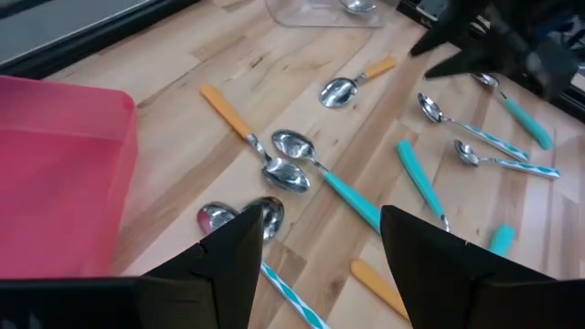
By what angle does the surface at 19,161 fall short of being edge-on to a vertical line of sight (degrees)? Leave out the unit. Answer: 89
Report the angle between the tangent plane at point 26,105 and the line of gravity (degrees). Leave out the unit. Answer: 5
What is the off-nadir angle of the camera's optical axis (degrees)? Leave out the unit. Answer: 34
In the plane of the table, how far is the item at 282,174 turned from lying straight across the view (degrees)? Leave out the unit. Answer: 46
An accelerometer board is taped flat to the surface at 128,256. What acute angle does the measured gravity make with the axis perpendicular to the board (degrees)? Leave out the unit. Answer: 0
